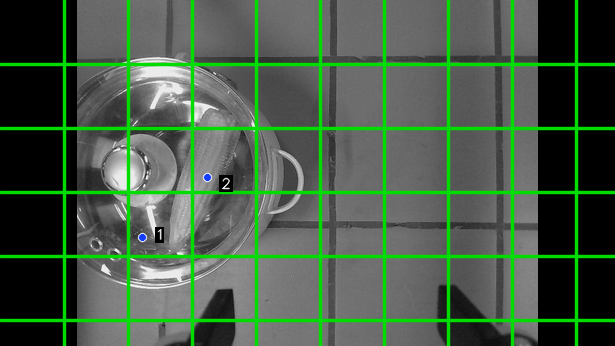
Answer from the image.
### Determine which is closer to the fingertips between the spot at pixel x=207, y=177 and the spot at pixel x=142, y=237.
the spot at pixel x=207, y=177

